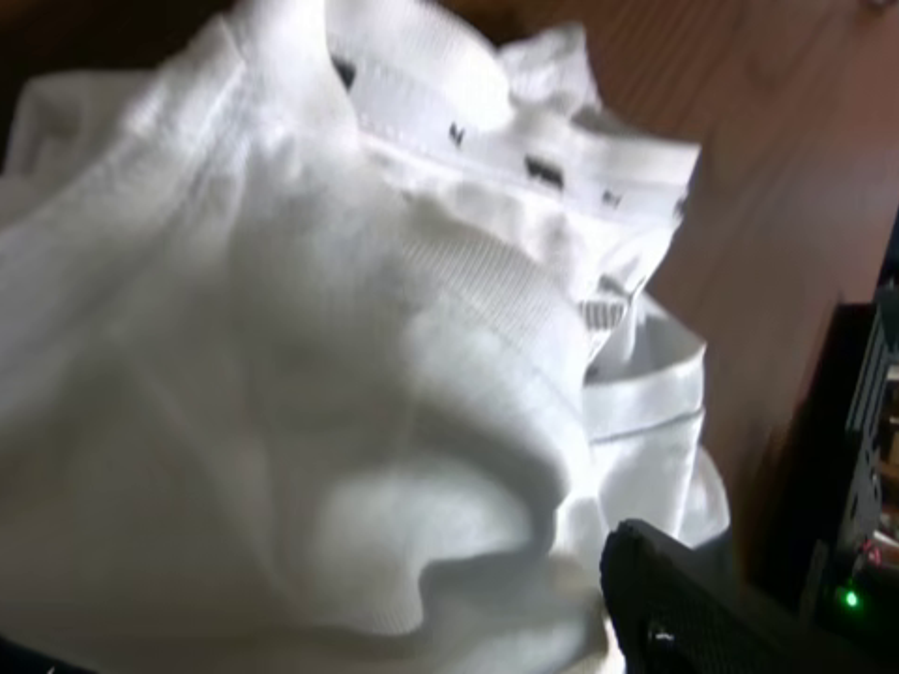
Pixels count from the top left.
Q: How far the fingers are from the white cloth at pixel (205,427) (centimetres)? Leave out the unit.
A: 3.3
